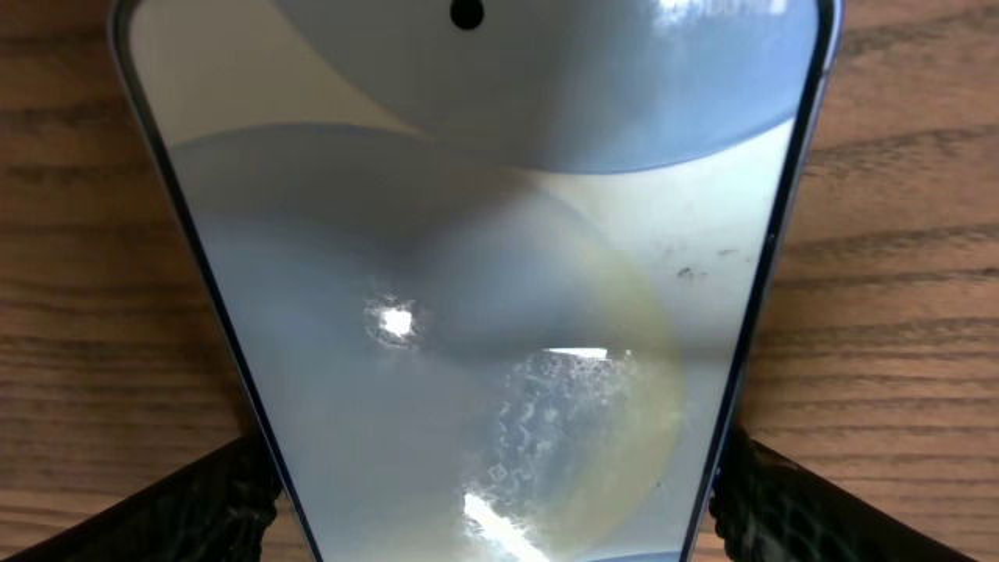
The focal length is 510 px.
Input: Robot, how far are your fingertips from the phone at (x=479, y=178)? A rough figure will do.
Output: About 0.06 m.
